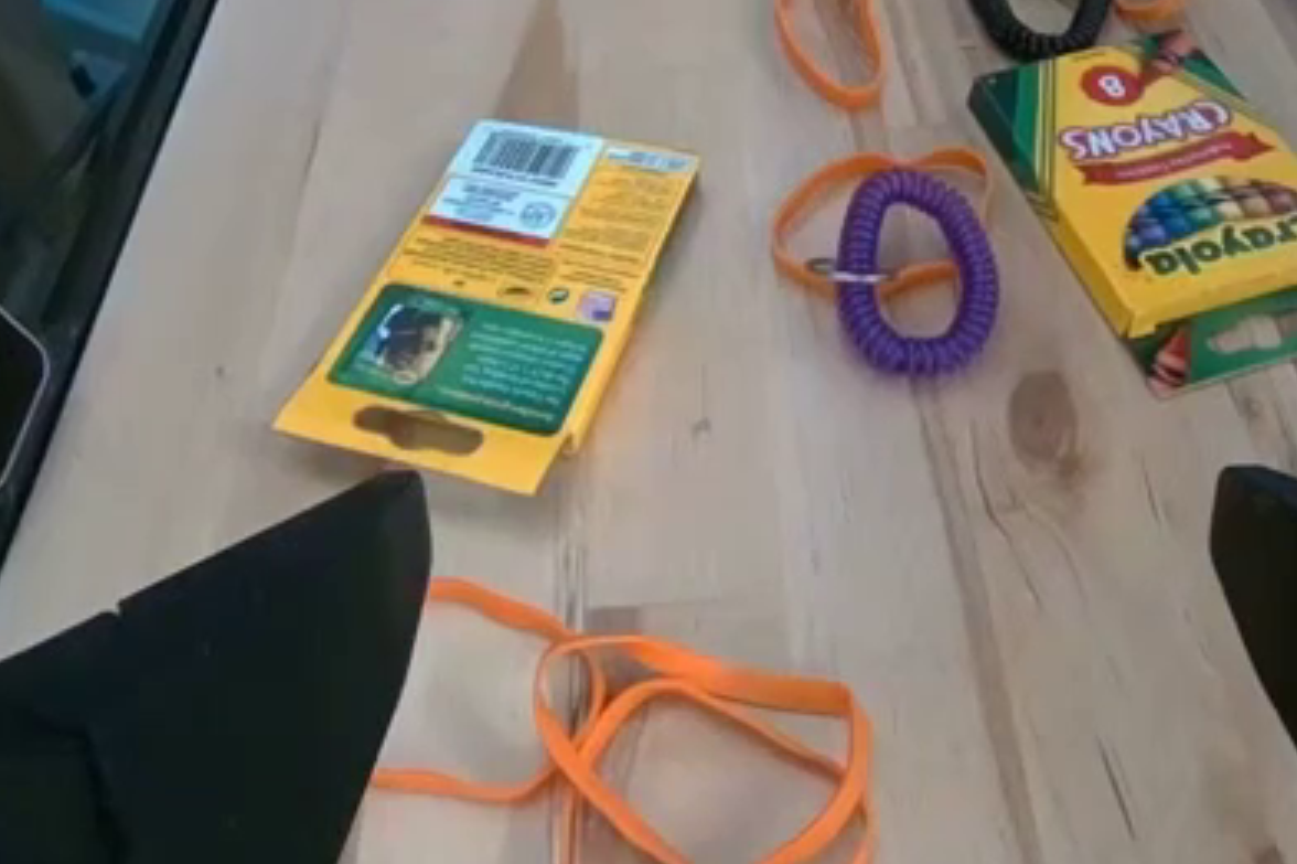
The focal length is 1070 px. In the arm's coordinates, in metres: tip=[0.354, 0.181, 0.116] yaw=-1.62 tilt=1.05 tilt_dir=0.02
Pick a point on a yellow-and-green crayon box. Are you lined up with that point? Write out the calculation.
Yellow-and-green crayon box: pixel (468, 362)
Where the gripper would land if it went straight down: (875, 826)
Gap right in the picture ≈ -0.092 m
Gap up in the picture ≈ 0.107 m
Picture right, in the arm's axes = (cos(yaw), sin(yaw)) = (cos(-1.62), sin(-1.62)) = (-0.049, -0.999)
Picture up, in the arm's axes = (-sin(yaw), cos(yaw)) = (0.999, -0.049)
Move = gap right * picture right + gap up * picture up = -0.092 * (-0.049, -0.999) + 0.107 * (0.999, -0.049) = (0.111, 0.087) m
Goal = tip + move = (0.354, 0.181) + (0.111, 0.087) = (0.465, 0.268) m
Distance to move = sqrt(0.111^2 + 0.087^2) = 0.141 m
Lined up (within 0.02 m)? 0.141 >= 0.02, so no
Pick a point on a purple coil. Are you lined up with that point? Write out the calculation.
Purple coil: pixel (901, 355)
Where the gripper would land if it went straight down: (875, 826)
Gap right in the picture ≈ 0.015 m
Gap up in the picture ≈ 0.107 m
Picture right, in the arm's axes = (cos(yaw), sin(yaw)) = (cos(-1.62), sin(-1.62)) = (-0.049, -0.999)
Picture up, in the arm's axes = (-sin(yaw), cos(yaw)) = (0.999, -0.049)
Move = gap right * picture right + gap up * picture up = 0.015 * (-0.049, -0.999) + 0.107 * (0.999, -0.049) = (0.106, -0.020) m
Goal = tip + move = (0.354, 0.181) + (0.106, -0.020) = (0.460, 0.161) m
Distance to move = sqrt(0.106^2 + (-0.020)^2) = 0.108 m
Lined up (within 0.02 m)? 0.108 >= 0.02, so no
